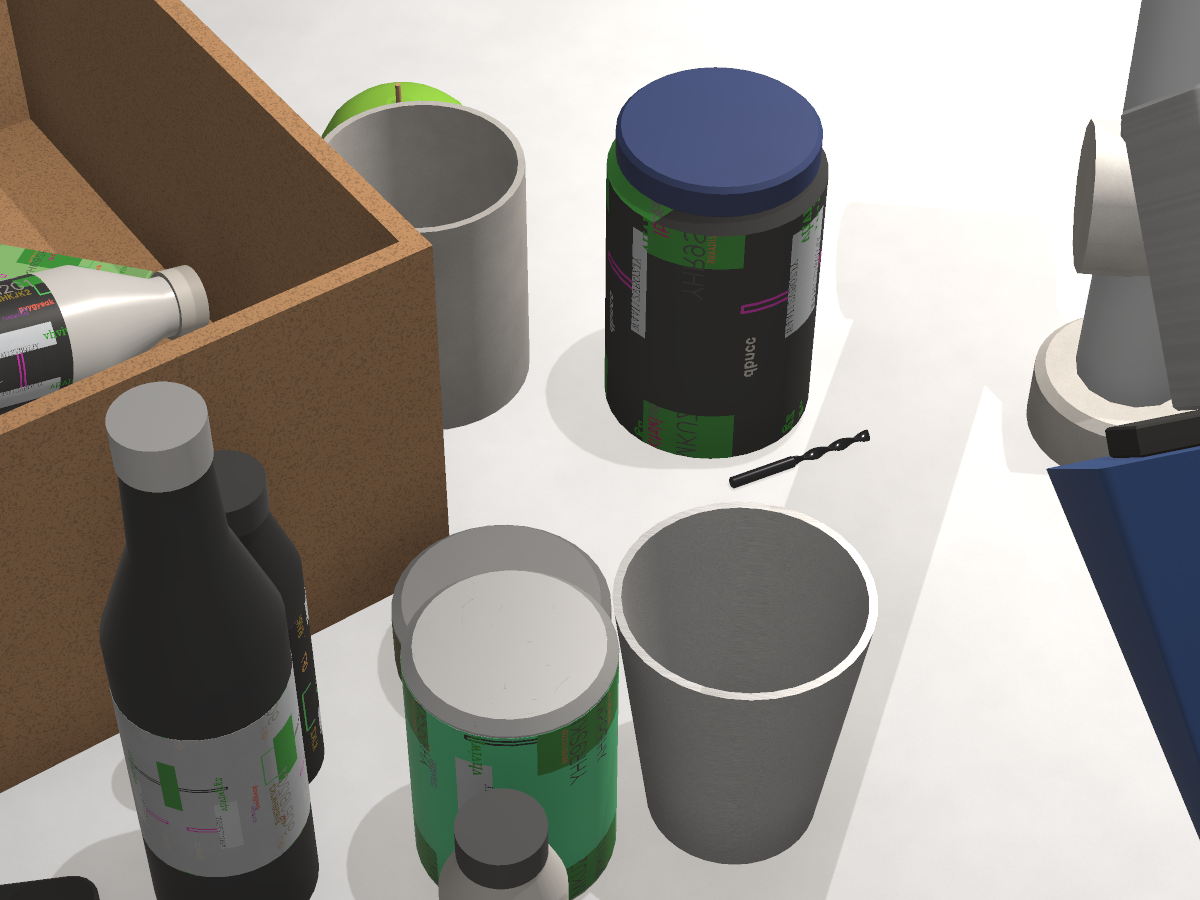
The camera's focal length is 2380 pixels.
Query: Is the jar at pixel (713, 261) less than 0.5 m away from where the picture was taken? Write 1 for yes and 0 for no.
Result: 0
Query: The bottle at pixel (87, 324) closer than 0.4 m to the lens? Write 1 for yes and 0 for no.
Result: 0
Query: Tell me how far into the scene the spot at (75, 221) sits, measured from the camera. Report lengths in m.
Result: 1.127
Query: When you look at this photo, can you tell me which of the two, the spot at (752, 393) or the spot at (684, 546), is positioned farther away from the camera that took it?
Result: spot at (752, 393)
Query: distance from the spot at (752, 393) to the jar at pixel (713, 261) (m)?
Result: 0.077
